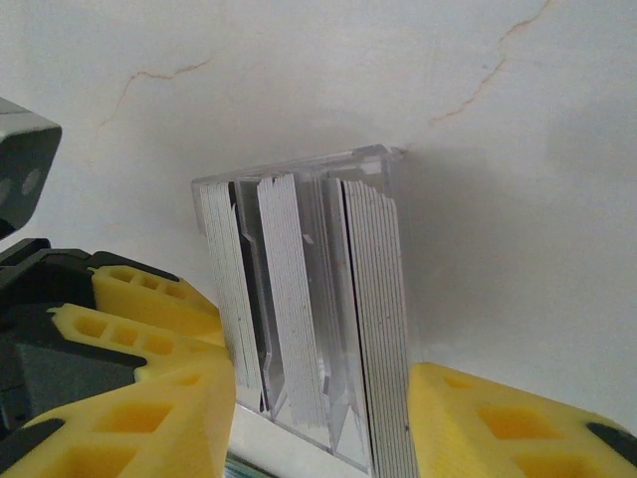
From the lens, point (219, 388) is about 82mm away.
From the lens, point (53, 153) is about 144mm away.
From the lens, point (415, 303) is about 171mm away.
From the lens, point (317, 376) is about 126mm away.
From the lens, point (539, 199) is about 137mm away.
